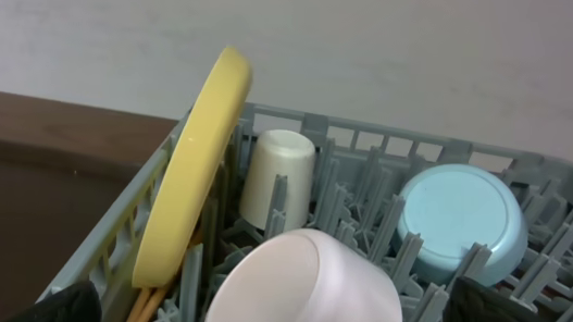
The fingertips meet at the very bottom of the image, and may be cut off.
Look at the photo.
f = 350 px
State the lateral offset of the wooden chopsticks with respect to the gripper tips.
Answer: left 9.2 cm
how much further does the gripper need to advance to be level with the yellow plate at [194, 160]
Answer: 9.3 cm
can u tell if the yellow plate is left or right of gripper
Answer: left
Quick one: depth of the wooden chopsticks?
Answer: 24.1 cm
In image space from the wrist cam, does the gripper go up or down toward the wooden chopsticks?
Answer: down
